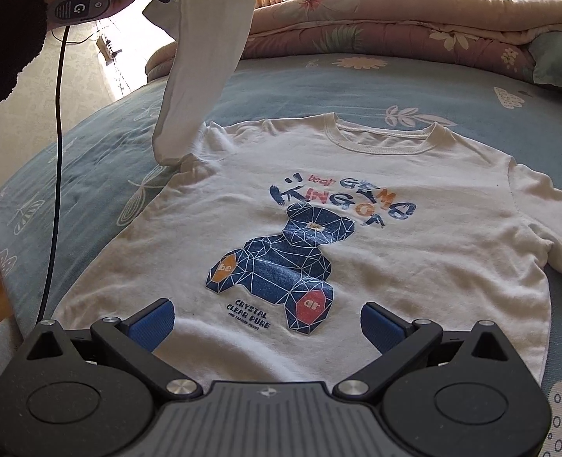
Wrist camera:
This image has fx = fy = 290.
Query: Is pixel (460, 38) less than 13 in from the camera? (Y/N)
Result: N
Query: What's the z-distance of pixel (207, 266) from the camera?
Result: Looks like 244 mm.
